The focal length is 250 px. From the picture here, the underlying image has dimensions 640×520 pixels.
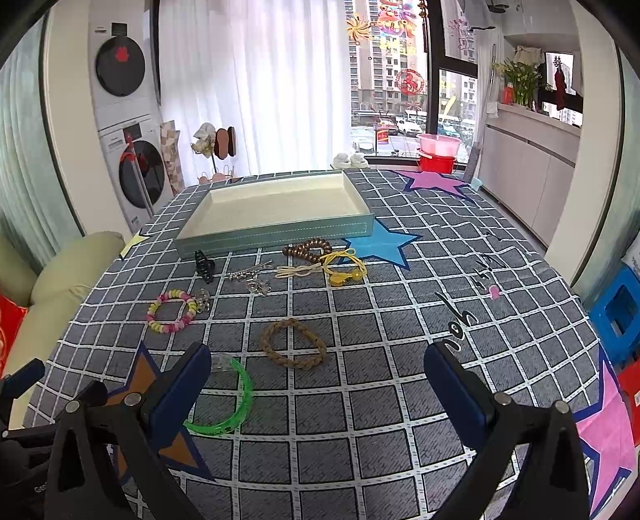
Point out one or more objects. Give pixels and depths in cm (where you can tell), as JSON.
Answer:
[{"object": "blue stool", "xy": [622, 313]}, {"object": "empty teal tray", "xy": [278, 235], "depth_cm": 33.8}, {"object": "braided brown bracelet", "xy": [292, 343]}, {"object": "dark bead bracelet", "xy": [306, 249]}, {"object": "pink-yellow bead bracelet", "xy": [171, 313]}, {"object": "green plastic bangle", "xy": [240, 407]}]

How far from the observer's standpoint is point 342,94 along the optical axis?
5.248 ft

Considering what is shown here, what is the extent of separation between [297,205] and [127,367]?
367 millimetres

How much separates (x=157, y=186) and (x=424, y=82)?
2320 mm

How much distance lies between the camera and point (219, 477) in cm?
11.9

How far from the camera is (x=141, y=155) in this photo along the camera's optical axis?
4.369 feet

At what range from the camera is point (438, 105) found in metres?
1.713

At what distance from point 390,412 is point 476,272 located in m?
0.217

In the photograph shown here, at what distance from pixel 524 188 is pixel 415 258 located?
1707 mm

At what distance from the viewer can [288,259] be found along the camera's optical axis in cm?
32.2

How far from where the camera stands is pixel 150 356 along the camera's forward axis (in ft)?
0.670

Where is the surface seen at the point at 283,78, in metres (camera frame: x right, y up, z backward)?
(-0.266, 1.359, -1.514)

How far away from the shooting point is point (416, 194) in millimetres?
481

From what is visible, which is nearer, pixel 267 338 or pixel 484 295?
pixel 267 338

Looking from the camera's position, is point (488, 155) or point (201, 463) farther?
point (488, 155)

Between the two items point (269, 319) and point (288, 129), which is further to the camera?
point (288, 129)

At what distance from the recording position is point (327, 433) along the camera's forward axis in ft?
0.498

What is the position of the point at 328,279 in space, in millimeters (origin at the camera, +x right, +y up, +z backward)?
(9, -22, -283)
